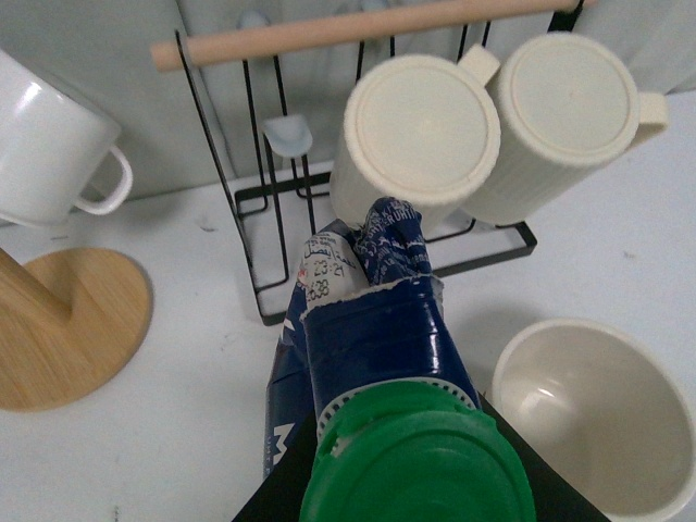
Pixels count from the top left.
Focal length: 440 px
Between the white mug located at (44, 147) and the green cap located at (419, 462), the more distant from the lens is the white mug.
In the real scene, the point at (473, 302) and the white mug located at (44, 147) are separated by 28.4 cm, point to point.
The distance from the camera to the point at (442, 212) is 20.8 cm.
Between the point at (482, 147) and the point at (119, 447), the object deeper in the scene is the point at (119, 447).
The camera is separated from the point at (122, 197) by 26.4 cm.
